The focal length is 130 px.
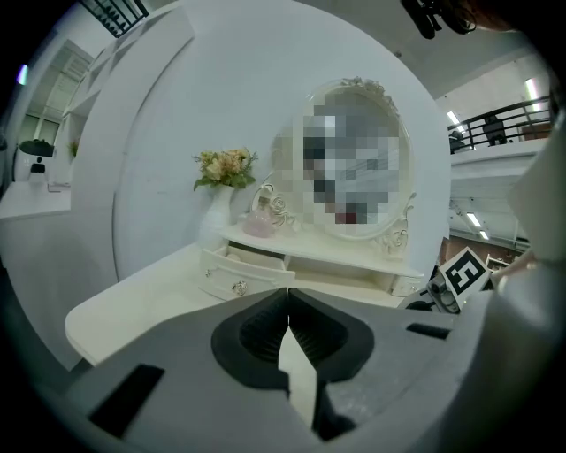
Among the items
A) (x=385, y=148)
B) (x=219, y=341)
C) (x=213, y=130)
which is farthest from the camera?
(x=385, y=148)

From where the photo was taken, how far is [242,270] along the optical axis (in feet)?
0.677

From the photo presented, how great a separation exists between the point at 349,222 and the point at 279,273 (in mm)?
352

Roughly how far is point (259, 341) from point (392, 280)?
1.705 feet

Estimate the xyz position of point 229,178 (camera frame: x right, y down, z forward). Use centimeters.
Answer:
(-14.9, -12.7, 33.8)

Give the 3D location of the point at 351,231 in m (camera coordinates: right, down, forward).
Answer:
(0.237, 0.023, 0.441)

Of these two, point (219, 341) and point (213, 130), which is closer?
point (219, 341)

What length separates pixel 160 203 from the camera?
1.364 feet

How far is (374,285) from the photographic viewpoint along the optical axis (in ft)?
1.379

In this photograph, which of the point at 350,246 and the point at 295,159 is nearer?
the point at 295,159

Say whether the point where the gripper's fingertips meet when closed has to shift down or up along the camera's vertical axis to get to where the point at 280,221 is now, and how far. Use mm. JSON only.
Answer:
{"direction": "up", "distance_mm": 63}

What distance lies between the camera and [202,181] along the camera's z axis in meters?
0.340

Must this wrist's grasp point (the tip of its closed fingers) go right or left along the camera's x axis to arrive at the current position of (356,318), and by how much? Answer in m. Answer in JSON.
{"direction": "right", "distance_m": 0.028}

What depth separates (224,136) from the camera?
0.402m

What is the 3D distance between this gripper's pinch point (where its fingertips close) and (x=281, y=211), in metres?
0.306

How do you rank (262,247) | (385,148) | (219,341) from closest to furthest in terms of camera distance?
1. (219,341)
2. (262,247)
3. (385,148)

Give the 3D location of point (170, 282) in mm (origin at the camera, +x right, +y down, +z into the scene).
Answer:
(-210, 107, 190)

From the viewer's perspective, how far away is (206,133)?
394mm

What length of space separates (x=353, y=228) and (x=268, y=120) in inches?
19.41

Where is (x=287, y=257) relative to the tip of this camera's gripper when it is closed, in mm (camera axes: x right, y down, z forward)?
(1, 30, 227)

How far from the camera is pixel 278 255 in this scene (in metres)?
0.328

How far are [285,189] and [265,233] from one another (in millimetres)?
156

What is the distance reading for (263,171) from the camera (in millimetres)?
432

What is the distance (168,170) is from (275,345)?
62.5 centimetres

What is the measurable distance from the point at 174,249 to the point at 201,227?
233 mm

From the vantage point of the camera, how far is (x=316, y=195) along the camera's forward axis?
0.413m

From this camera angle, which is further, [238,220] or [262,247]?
[238,220]
